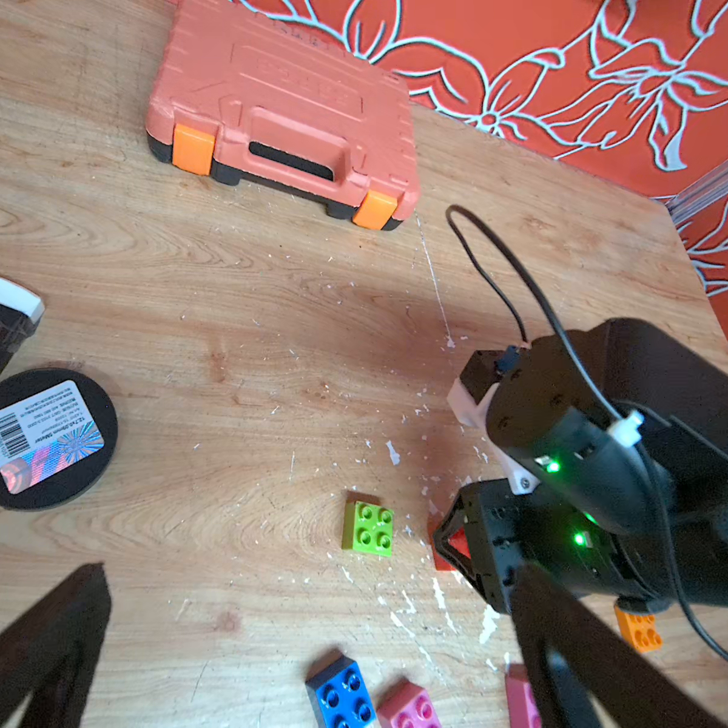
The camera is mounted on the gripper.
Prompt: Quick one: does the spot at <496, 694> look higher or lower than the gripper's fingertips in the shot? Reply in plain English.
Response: The spot at <496, 694> is lower in the shot.

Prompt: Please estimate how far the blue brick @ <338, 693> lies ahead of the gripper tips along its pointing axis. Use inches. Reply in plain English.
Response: The forward offset of the blue brick @ <338, 693> from the gripper's fingertips along the tool axis is 2.8 in.

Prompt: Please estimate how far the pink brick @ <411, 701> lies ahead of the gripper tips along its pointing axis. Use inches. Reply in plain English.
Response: The forward offset of the pink brick @ <411, 701> from the gripper's fingertips along the tool axis is 3.0 in.

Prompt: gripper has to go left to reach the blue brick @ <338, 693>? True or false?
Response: False

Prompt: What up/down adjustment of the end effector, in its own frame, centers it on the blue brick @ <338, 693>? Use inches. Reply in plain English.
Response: In gripper coordinates, the vertical correction needed to align with the blue brick @ <338, 693> is 7.7 in down.

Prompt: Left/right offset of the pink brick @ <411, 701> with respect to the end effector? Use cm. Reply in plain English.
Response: The horizontal offset in the image from the tool tip to the pink brick @ <411, 701> is 6.8 cm right.

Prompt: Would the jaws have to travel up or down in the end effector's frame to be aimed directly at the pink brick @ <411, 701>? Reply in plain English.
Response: To aim directly at the pink brick @ <411, 701>, the end effector must shift, in its own frame, down.

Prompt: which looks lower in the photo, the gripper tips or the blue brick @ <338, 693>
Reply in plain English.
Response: The blue brick @ <338, 693> is lower in the photo.

